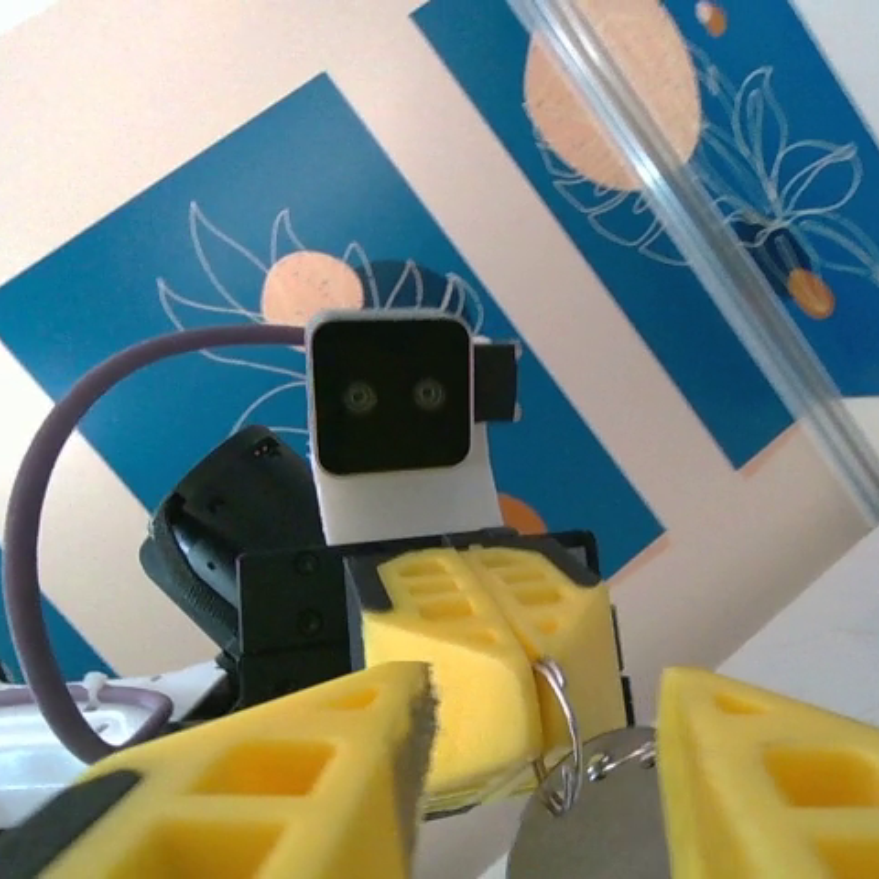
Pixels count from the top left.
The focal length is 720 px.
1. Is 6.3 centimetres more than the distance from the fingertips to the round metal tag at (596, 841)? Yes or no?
Yes.
